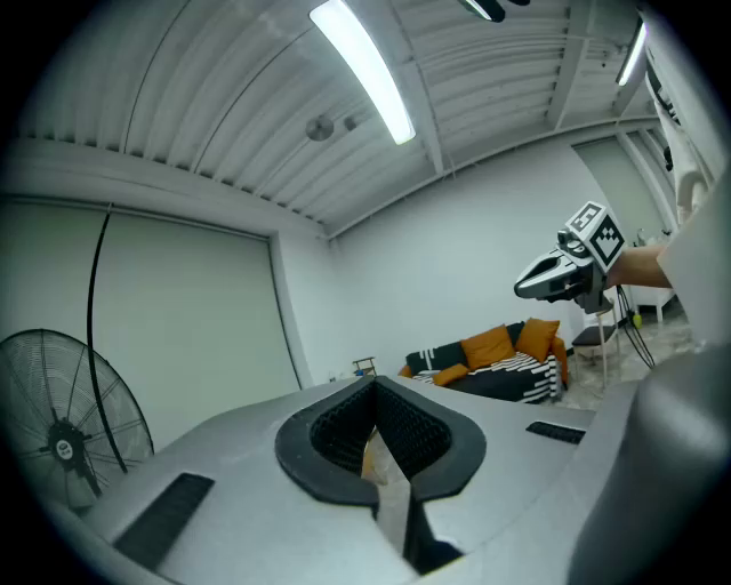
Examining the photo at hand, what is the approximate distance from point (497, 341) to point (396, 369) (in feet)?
4.404

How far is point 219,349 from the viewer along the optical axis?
3.732 feet

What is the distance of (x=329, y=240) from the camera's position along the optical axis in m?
2.775

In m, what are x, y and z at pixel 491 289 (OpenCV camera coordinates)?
(1.427, -0.026, 1.775)

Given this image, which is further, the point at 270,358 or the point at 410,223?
the point at 410,223

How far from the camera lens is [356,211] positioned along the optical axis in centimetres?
239.4

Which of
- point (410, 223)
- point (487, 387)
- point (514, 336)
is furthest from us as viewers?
point (410, 223)

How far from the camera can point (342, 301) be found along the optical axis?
99.88 inches

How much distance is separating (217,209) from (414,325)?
2.555 meters

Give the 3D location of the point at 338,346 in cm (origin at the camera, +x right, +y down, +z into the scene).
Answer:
(-38.9, 70.0, 212.3)

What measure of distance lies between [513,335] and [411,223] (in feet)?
6.140

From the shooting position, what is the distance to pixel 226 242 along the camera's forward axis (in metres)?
1.462

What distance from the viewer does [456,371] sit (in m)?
1.541

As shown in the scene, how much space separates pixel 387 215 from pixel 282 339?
2.133 metres

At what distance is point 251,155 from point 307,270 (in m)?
1.408

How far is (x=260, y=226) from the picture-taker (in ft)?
5.729

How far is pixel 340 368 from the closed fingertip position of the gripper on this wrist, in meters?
2.136

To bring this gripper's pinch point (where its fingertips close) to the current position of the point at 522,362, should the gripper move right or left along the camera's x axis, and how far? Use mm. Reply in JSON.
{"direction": "right", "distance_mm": 1425}

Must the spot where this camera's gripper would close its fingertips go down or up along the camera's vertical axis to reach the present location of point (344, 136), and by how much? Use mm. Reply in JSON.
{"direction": "up", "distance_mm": 1508}

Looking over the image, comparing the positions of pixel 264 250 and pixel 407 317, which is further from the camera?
pixel 407 317

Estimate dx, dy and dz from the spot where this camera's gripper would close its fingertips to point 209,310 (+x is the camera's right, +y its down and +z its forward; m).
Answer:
(-1.366, 0.103, 1.050)

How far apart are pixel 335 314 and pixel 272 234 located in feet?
4.326

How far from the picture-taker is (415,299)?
7.207ft

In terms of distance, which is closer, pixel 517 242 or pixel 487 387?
pixel 487 387

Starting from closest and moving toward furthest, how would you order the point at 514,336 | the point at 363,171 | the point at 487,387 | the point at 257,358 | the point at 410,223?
1. the point at 487,387
2. the point at 257,358
3. the point at 514,336
4. the point at 363,171
5. the point at 410,223

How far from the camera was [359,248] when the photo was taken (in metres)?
2.573

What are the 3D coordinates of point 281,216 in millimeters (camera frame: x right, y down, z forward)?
(-1066, -918, 1876)
